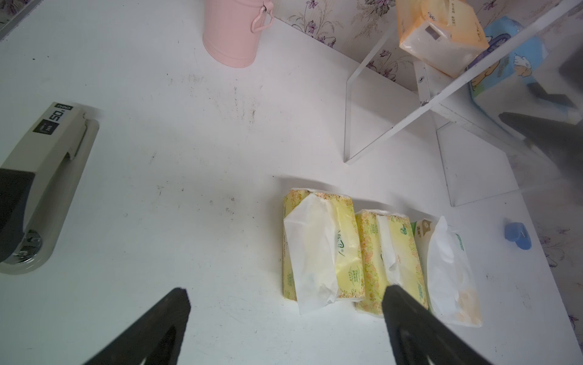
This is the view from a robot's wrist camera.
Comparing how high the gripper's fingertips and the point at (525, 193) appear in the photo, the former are lower.
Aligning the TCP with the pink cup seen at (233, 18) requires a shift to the left.
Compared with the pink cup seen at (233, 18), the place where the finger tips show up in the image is lower.
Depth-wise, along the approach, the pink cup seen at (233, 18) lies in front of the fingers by 29 cm.
